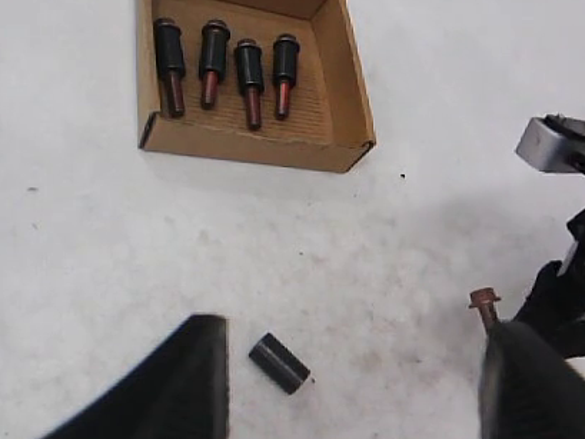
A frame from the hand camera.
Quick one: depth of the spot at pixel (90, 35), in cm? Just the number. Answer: 48.2
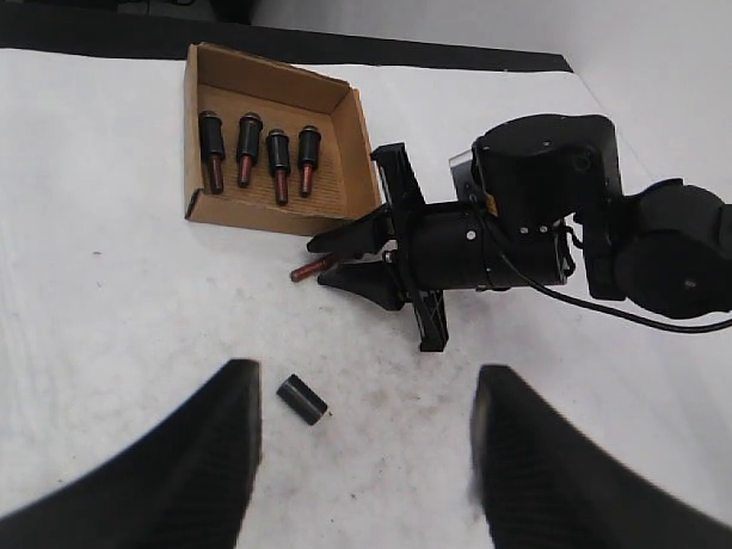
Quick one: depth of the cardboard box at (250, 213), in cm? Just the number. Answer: 44.4
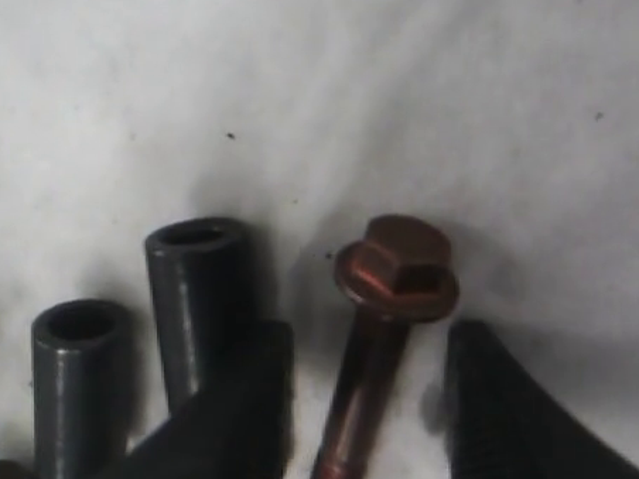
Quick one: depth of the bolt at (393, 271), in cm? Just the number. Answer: 10.9
